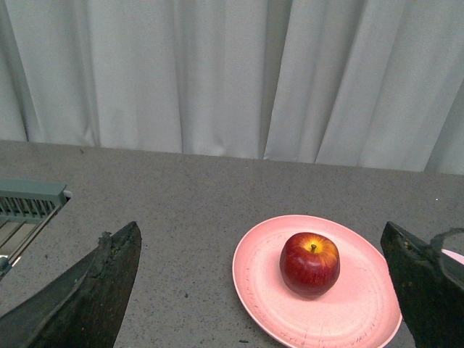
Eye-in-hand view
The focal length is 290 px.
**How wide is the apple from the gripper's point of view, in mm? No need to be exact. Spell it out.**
seventy-four millimetres

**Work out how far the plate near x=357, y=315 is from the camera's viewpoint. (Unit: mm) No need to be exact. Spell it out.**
three hundred seventy-one millimetres

